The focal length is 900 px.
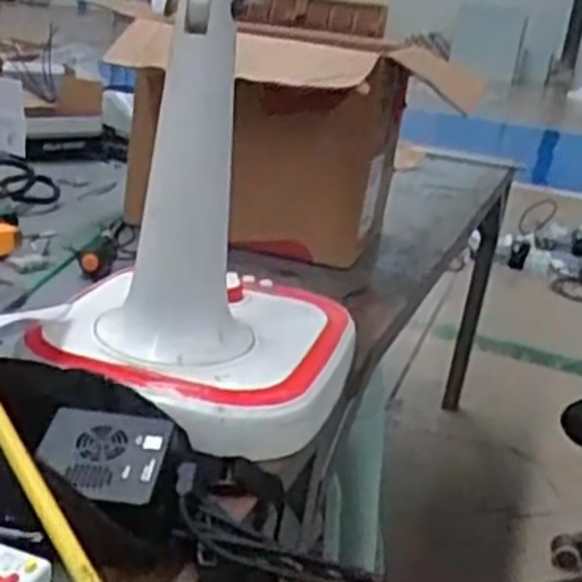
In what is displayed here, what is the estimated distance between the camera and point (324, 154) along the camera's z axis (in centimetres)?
114.0

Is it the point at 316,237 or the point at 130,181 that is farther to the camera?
the point at 130,181

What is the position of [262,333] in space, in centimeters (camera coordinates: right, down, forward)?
(-2.4, 3.6, 75.6)

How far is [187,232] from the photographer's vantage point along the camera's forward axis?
2.256ft

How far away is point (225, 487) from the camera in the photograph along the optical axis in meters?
0.604

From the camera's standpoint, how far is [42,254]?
1.020m

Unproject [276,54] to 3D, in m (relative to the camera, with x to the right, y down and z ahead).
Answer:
(-0.016, -0.264, 1.012)

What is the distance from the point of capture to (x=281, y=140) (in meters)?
1.061

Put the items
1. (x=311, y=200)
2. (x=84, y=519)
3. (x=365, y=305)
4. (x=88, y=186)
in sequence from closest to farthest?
(x=84, y=519), (x=365, y=305), (x=311, y=200), (x=88, y=186)

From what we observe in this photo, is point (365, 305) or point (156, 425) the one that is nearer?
point (156, 425)

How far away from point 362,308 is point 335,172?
24.2 cm

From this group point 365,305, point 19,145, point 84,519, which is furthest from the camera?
point 19,145

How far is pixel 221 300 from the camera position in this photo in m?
0.729

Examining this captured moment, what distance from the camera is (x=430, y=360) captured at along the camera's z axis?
8.175ft

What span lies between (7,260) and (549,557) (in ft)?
3.753

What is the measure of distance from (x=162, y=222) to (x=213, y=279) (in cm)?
6.9

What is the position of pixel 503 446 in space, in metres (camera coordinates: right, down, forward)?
(0.476, 0.350, 2.091)

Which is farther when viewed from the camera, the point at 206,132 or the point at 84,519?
the point at 206,132

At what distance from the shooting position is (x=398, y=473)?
1.962m

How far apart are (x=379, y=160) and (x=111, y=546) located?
0.742 meters

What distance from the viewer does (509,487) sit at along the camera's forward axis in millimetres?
1958

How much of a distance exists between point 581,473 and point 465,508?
0.953 ft

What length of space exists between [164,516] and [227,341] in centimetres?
20.3
